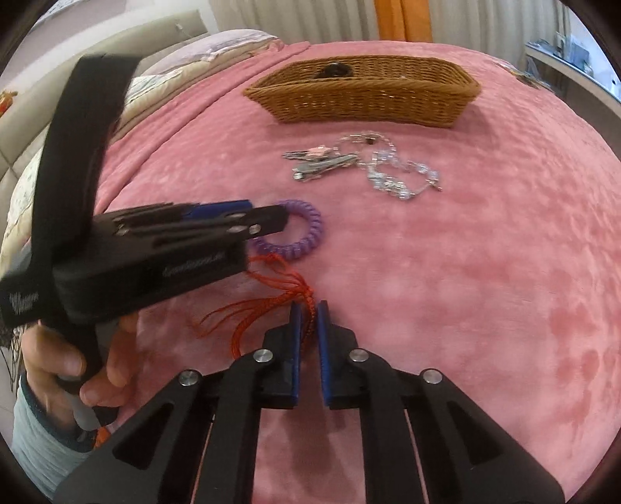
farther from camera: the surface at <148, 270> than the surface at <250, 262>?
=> no
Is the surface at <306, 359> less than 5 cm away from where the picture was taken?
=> no
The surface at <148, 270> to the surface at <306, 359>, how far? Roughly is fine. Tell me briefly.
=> 9 cm
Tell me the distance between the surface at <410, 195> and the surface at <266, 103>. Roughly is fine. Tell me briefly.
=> Best guess: 21 cm.
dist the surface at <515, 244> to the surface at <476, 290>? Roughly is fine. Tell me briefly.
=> My estimate is 5 cm.
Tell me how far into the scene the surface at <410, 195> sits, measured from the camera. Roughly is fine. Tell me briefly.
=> The camera is 17 cm from the surface at <410, 195>.
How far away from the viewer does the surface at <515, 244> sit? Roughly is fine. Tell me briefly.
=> The surface at <515, 244> sits about 12 cm away.
